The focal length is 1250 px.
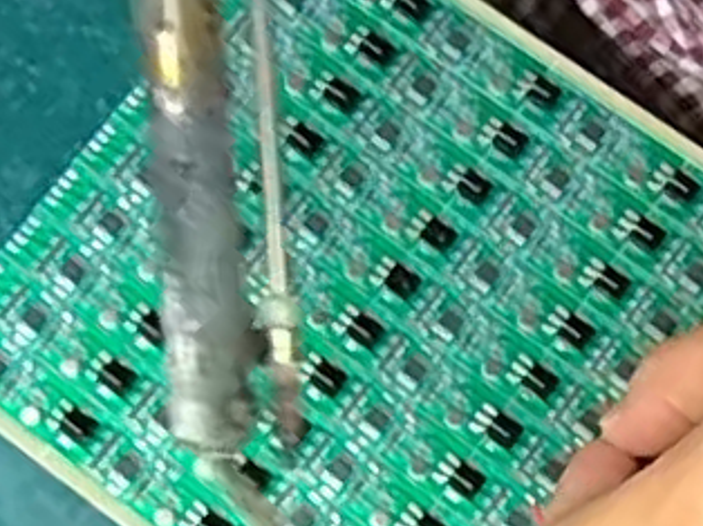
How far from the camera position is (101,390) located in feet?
0.918

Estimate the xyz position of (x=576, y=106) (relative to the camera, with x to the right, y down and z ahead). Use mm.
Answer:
(51, -36, 284)

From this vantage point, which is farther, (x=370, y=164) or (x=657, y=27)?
(x=657, y=27)

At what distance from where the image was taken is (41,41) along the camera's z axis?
308mm

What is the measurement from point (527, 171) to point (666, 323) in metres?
0.047

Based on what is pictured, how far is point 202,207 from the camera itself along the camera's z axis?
199mm

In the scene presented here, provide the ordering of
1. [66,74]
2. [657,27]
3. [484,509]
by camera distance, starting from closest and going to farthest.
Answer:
1. [484,509]
2. [66,74]
3. [657,27]

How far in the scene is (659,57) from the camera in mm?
400

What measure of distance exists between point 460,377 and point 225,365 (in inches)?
3.25

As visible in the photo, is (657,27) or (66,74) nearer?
(66,74)

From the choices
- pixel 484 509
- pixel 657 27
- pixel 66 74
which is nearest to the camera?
pixel 484 509

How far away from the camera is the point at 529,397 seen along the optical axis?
0.879 feet

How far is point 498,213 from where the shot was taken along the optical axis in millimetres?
280

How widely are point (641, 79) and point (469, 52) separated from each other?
0.419 ft

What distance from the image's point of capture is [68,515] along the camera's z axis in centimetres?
27.6

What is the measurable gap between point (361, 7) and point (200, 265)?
0.117m

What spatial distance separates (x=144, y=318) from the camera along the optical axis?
0.283 metres

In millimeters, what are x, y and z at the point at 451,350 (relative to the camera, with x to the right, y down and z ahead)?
(22, 19, 273)

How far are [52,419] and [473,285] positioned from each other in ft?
0.317

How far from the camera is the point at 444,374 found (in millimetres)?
272

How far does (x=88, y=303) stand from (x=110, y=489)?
42mm

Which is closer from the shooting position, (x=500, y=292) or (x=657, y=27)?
(x=500, y=292)

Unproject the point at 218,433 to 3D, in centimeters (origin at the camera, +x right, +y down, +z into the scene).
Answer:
(-2.1, 2.7, 20.2)
